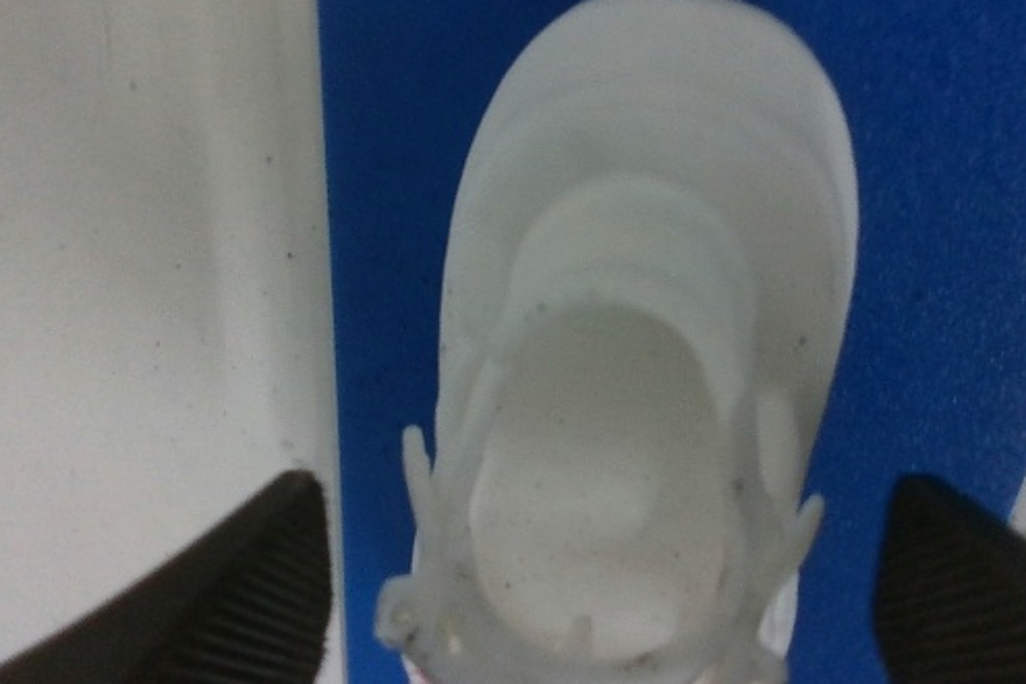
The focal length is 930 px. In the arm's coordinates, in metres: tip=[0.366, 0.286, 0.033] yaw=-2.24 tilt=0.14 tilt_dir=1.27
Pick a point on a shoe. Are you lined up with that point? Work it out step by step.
Shoe: at (635, 332)
Going straight down, the gripper lands at: (600, 499)
Offset right in the image ≈ 0.005 m
Offset up in the image ≈ 0.027 m
Image right, in the arm's axes = (cos(yaw), sin(yaw)) = (cos(-2.24), sin(-2.24)) = (-0.620, -0.784)
Image up, in the arm's axes = (-sin(yaw), cos(yaw)) = (0.784, -0.620)
Move = offset right · image right + offset up · image up = 0.005 · (-0.620, -0.784) + 0.027 · (0.784, -0.620) = (0.018, -0.021) m
Goal = tip + move = (0.366, 0.286) + (0.018, -0.021) = (0.384, 0.265) m
Distance to move = √(0.018² + (-0.021)²) = 0.028 m
Lined up (within 0.02 m)? 0.028 ≥ 0.02, so no
